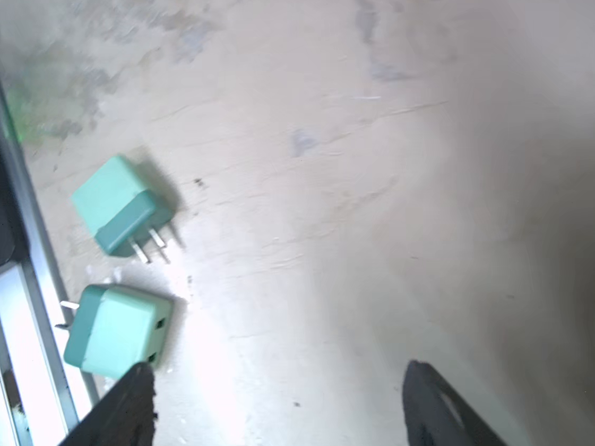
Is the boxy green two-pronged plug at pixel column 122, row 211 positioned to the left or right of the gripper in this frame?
Measured against the claw, the boxy green two-pronged plug at pixel column 122, row 211 lies left.
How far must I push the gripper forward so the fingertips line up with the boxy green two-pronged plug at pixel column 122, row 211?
The axial distance from the jaws to the boxy green two-pronged plug at pixel column 122, row 211 is 117 mm.
